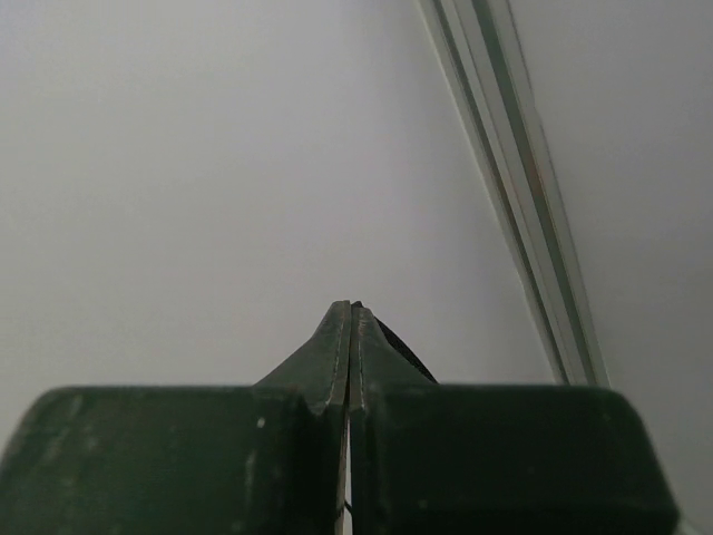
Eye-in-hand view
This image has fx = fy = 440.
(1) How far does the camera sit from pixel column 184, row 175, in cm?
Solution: 22.6 cm
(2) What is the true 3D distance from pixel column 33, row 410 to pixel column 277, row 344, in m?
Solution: 0.247 m
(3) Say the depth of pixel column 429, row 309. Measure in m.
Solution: 0.309 m
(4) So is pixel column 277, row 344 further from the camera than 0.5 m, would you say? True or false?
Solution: False
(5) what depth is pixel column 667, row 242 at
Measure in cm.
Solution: 21.5 cm
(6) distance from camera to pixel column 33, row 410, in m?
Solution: 0.034 m
